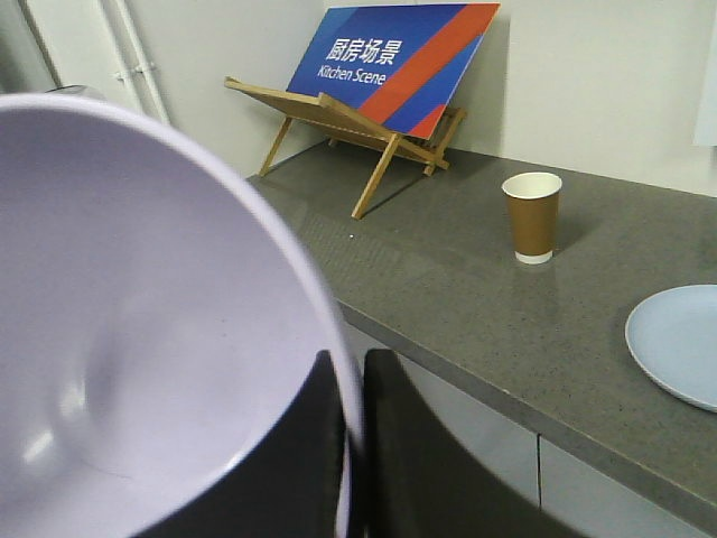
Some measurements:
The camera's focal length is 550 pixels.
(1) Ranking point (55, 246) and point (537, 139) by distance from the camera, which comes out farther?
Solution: point (537, 139)
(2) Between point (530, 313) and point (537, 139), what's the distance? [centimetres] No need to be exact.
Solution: 45
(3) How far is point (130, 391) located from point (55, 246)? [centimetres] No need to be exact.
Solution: 4
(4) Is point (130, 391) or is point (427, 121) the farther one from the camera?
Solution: point (427, 121)
